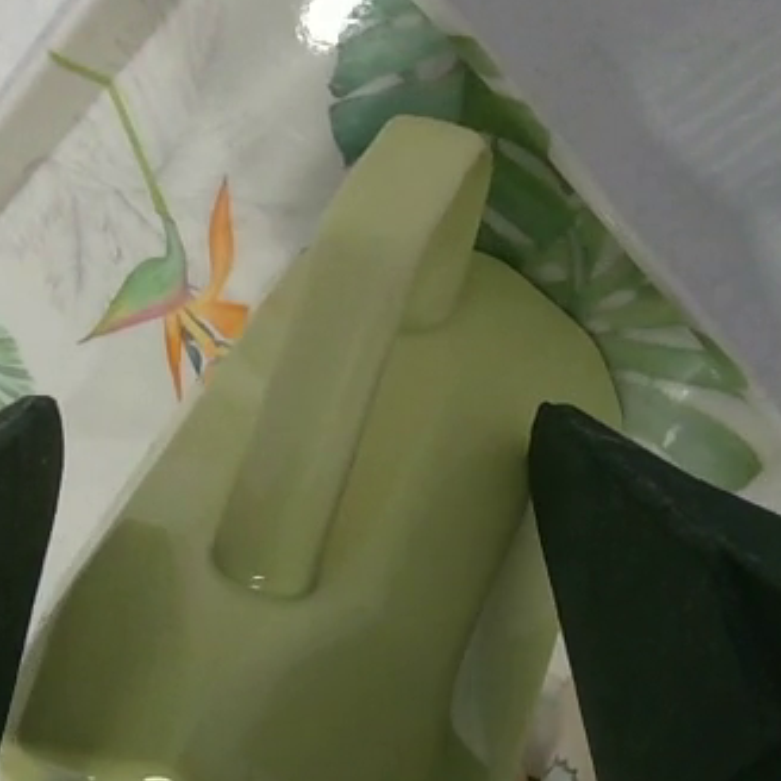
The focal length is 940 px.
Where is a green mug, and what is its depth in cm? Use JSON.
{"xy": [284, 670], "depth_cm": 11.2}
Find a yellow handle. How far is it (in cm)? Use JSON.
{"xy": [391, 258], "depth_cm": 13.1}
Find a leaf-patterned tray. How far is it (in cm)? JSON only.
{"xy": [146, 175], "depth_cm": 20.7}
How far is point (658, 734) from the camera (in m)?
0.094
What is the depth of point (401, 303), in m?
0.128
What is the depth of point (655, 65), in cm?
15.0
